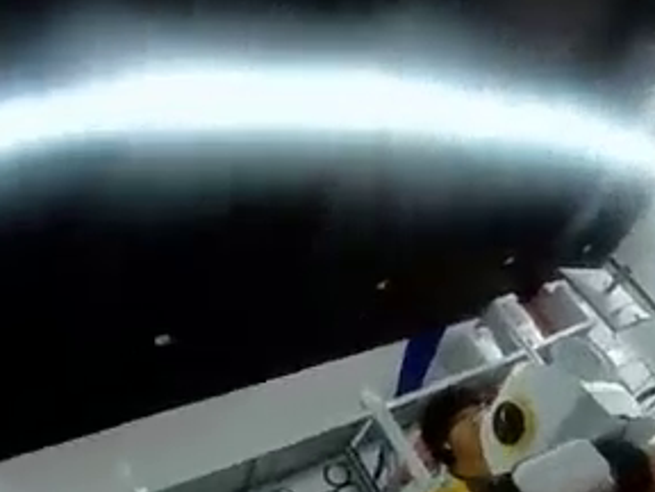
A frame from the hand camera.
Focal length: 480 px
- the long ceiling light at [194, 119] depth estimate (meters): 2.09
- pixel [48, 481] range from camera (meters): 2.40
- spatial distance pixel [48, 481] to the long ceiling light at [194, 119] (meters): 2.33
- pixel [333, 162] camera depth (meters): 2.66
